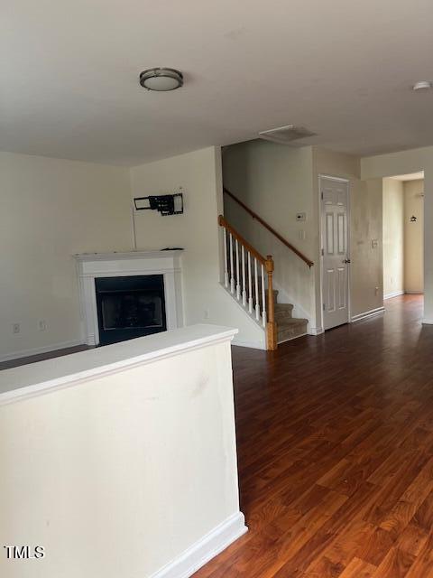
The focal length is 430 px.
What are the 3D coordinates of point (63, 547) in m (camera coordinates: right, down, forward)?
(-0.46, 0.78, 1.28)

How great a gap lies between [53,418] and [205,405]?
637 millimetres

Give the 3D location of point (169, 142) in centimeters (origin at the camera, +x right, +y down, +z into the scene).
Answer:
(-54, -168, 489)

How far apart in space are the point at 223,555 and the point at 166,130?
12.5 ft

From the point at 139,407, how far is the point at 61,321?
4.51 metres

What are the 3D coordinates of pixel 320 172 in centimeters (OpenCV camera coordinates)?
(140, -156, 574)

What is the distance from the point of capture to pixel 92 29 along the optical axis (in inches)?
91.2

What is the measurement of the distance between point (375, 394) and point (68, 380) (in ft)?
9.57

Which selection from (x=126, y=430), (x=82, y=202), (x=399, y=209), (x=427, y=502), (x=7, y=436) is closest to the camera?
(x=7, y=436)

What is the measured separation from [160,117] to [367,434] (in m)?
3.13

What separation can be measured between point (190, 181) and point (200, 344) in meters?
4.31

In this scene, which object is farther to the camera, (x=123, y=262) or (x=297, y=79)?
(x=123, y=262)

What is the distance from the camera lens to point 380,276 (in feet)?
24.0

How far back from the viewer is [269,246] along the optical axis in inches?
243

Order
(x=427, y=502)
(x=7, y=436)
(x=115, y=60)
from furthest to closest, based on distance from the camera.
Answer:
(x=115, y=60)
(x=427, y=502)
(x=7, y=436)

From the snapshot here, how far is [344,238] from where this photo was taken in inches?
250

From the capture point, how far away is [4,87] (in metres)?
3.06

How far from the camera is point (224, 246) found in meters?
5.50

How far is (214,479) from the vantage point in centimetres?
176

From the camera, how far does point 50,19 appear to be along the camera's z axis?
2201 millimetres

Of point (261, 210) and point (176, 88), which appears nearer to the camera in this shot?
point (176, 88)

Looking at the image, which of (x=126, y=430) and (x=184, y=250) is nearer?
(x=126, y=430)

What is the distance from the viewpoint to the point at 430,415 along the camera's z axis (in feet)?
10.00
